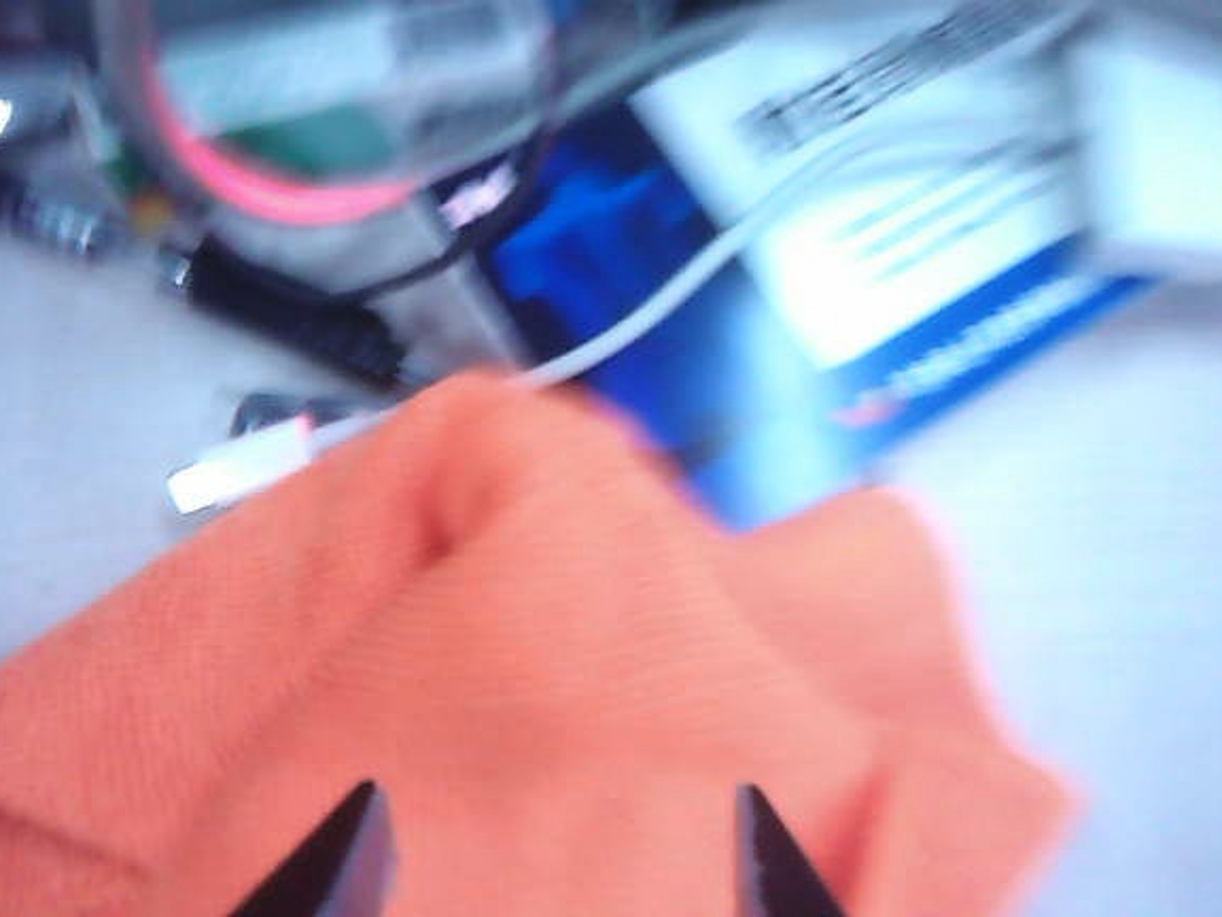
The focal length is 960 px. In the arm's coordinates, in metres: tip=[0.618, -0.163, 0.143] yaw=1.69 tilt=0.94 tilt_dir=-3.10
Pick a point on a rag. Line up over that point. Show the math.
Rag: pixel (531, 686)
Where the gripper would land: (544, 814)
Offset right in the picture ≈ -0.003 m
Offset up in the picture ≈ 0.016 m
Picture right, in the arm's axes = (cos(yaw), sin(yaw)) = (cos(1.69), sin(1.69)) = (-0.119, 0.993)
Picture up, in the arm's axes = (-sin(yaw), cos(yaw)) = (-0.993, -0.119)
Move = offset right × picture right + offset up × picture up = -0.003 × (-0.119, 0.993) + 0.016 × (-0.993, -0.119) = (-0.016, -0.005) m
Target = tip + move = (0.618, -0.163) + (-0.016, -0.005) = (0.602, -0.168) m
Length of the move = √((-0.016)² + (-0.005)²) = 0.017 m
Lined up before the move (within 0.02 m)? 0.017 < 0.02, so yes
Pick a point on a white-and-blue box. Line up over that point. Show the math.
White-and-blue box: pixel (911, 260)
Where the gripper would land: (544, 814)
Offset right in the picture ≈ 0.067 m
Offset up in the picture ≈ 0.108 m
Picture right, in the arm's axes = (cos(yaw), sin(yaw)) = (cos(1.69), sin(1.69)) = (-0.119, 0.993)
Picture up, in the arm's axes = (-sin(yaw), cos(yaw)) = (-0.993, -0.119)
Move = offset right × picture right + offset up × picture up = 0.067 × (-0.119, 0.993) + 0.108 × (-0.993, -0.119) = (-0.115, 0.054) m
Target = tip + move = (0.618, -0.163) + (-0.115, 0.054) = (0.503, -0.109) m
Length of the move = √((-0.115)² + 0.054²) = 0.127 m
Lined up before the move (within 0.02 m)? 0.127 ≥ 0.02, so no
